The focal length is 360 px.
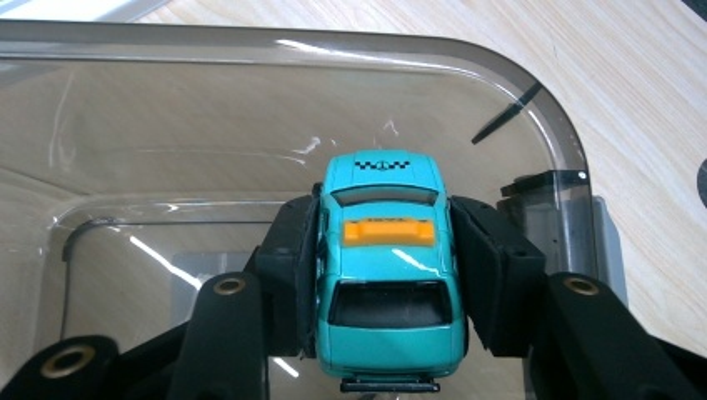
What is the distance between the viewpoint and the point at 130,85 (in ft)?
0.696

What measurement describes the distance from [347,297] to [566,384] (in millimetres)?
44

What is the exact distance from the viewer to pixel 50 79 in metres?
0.210

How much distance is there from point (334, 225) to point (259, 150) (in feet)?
0.450

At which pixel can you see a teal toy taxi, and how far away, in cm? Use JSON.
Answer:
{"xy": [384, 260], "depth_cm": 8.2}

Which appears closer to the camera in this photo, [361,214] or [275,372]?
[361,214]

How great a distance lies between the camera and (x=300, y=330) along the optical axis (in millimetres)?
76

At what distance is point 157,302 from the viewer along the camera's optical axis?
0.641 feet

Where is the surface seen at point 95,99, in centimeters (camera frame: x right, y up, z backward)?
(-15.0, 5.9, -21.0)

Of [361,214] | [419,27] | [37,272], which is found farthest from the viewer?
[419,27]

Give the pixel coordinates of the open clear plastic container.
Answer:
(169, 109)

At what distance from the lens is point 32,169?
0.202 metres

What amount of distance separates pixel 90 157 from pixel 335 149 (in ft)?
0.458

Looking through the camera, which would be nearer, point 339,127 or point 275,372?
point 275,372

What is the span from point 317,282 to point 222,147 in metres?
0.151

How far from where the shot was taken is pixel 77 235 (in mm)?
198

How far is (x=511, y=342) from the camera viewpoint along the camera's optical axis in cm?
7.5

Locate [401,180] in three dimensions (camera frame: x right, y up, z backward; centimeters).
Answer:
(1.3, 0.5, -9.6)

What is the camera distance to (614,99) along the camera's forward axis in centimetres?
23.7
